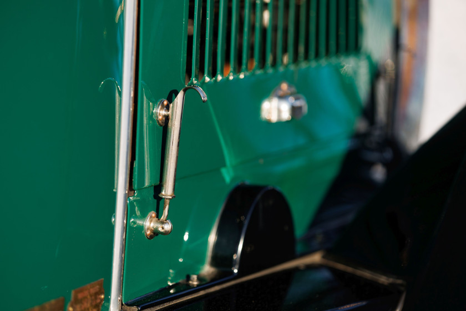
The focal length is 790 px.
From end to end, how long is the chrome fitting on bodywork at pixel [170, 159]? 6.3in
Estimate the distance from the camera to the chrome fitting on bodywork at pixel [170, 159]. 32.9in
